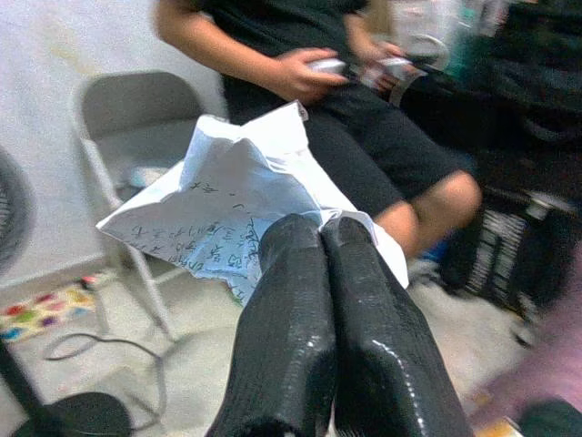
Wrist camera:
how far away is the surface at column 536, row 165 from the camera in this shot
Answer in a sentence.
The surface at column 536, row 165 is at a depth of 91.8 cm.
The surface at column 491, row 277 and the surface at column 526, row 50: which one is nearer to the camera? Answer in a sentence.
Of the surface at column 491, row 277 and the surface at column 526, row 50, the shallower in depth is the surface at column 526, row 50.
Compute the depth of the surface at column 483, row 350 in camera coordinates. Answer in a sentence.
The distance from the camera to the surface at column 483, row 350 is 100.2 cm.
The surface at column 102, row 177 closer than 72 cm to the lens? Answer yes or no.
No.
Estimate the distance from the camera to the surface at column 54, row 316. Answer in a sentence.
Relative to the camera, the surface at column 54, row 316 sits at a depth of 114.0 cm.
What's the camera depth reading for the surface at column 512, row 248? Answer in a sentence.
The camera is separated from the surface at column 512, row 248 by 102.9 cm.
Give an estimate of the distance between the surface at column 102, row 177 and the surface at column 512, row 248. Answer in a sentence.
The surface at column 102, row 177 and the surface at column 512, row 248 sit about 115.5 cm from each other.
